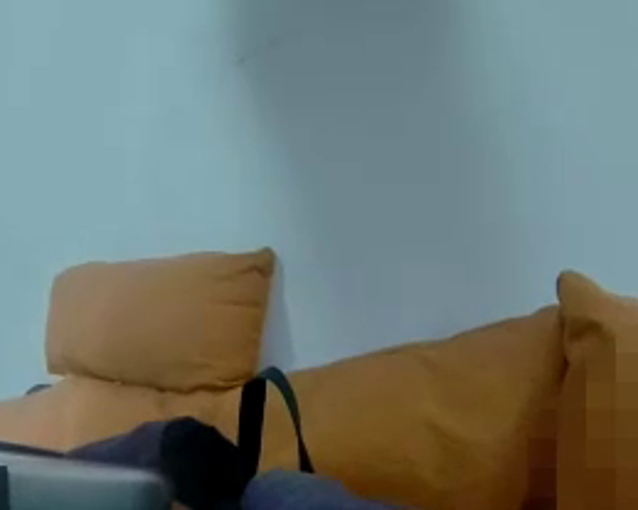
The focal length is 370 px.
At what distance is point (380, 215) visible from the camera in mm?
368

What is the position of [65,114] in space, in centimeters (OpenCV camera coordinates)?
(-39.1, -24.1, 51.8)

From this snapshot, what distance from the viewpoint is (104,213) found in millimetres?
511

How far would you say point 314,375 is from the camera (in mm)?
274

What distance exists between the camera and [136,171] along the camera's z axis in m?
0.475

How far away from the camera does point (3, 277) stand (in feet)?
2.210

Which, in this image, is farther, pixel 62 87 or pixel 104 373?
pixel 62 87

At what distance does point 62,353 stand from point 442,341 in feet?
1.497

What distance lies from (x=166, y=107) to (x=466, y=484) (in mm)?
496

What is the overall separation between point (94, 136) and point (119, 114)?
0.061 metres

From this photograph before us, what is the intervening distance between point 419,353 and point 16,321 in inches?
34.44

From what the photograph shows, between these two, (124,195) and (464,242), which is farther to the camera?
(124,195)

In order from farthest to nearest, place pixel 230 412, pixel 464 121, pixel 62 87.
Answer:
pixel 62 87 → pixel 464 121 → pixel 230 412

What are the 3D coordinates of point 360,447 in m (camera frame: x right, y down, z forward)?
(0.028, 0.118, 0.211)

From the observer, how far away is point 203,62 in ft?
1.366

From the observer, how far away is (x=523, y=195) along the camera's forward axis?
316 mm

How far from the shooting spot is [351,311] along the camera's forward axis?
39.1 centimetres

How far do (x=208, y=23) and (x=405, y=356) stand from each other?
0.418 m

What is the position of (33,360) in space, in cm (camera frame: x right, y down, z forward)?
(-65.2, 21.4, 68.3)

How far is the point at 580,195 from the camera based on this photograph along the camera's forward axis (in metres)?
0.297

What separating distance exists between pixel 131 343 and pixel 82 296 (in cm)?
12.6

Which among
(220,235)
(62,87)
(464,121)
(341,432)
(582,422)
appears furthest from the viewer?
(62,87)

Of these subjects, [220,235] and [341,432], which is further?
[220,235]
